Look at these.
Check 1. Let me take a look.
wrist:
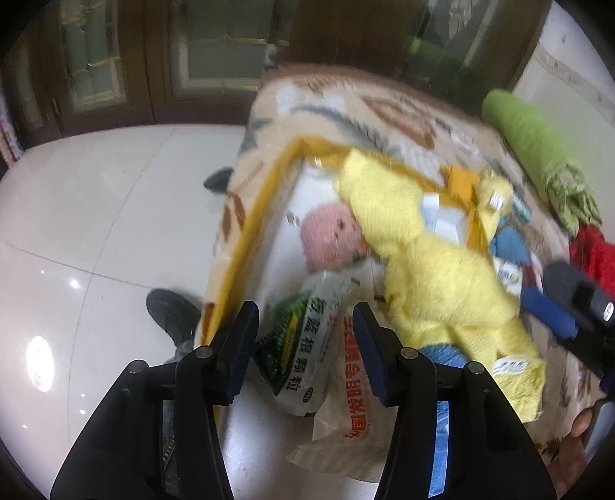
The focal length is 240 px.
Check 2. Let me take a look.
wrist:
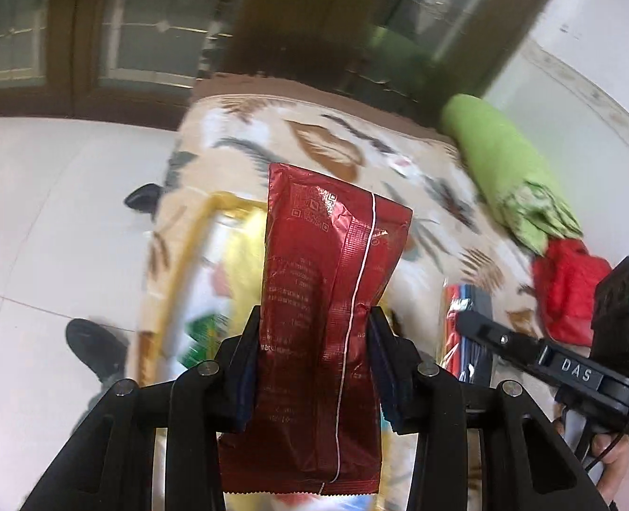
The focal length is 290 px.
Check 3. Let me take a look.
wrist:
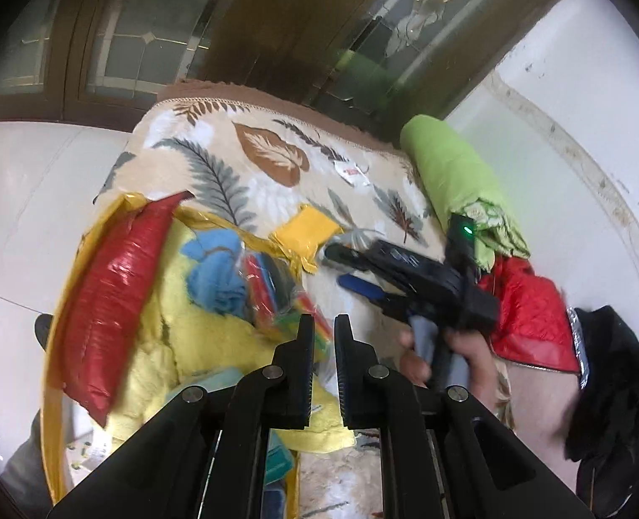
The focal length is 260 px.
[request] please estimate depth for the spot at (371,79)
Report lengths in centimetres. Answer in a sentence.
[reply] That's 82.7cm.
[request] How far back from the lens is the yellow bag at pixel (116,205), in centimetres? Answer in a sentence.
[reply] I'd estimate 16.3cm.
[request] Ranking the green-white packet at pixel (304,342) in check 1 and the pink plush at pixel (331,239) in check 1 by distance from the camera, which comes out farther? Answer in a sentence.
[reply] The pink plush is farther.
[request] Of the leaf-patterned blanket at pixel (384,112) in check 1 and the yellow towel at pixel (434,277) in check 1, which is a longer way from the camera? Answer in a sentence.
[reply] The leaf-patterned blanket is further away.
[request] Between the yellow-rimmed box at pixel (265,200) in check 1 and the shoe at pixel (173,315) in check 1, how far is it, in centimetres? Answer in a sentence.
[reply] It comes to 44.0cm.
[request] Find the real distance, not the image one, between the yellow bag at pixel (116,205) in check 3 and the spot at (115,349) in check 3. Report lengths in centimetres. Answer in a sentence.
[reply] My estimate is 12.5cm.
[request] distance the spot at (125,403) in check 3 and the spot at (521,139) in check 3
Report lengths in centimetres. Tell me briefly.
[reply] Around 124.6cm.
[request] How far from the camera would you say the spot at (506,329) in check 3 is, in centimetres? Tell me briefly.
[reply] 43.1cm from the camera.
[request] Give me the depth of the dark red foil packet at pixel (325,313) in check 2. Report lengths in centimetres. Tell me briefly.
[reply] Around 11.2cm.
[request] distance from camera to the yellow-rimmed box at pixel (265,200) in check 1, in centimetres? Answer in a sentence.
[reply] It's 13.5cm away.
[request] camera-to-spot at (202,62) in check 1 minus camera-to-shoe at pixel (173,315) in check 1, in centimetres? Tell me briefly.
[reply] Roughly 23.2cm farther from the camera.
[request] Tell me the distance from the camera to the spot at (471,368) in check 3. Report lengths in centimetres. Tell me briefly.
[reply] Estimated at 17.4cm.
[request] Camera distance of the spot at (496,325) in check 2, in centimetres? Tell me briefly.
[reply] Roughly 16.3cm.
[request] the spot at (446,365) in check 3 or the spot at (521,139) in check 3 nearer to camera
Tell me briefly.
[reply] Looks like the spot at (446,365) in check 3.
